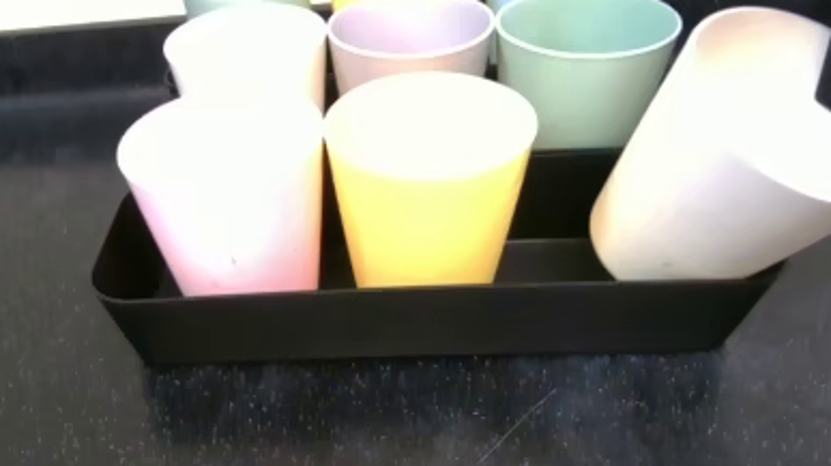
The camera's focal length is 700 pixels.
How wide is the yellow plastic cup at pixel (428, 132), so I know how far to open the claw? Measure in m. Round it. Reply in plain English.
For the yellow plastic cup at pixel (428, 132), the width is 0.07 m.
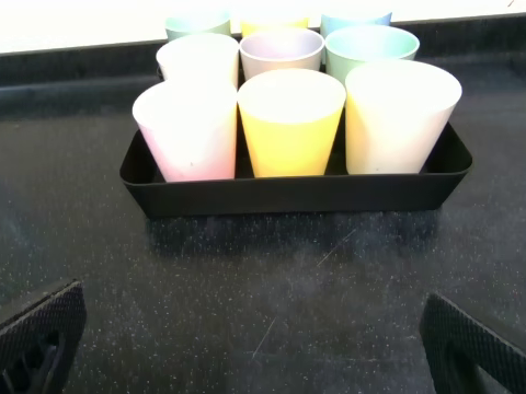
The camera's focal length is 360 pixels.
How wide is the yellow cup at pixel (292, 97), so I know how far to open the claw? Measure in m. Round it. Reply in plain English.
For the yellow cup at pixel (292, 97), the width is 0.07 m.
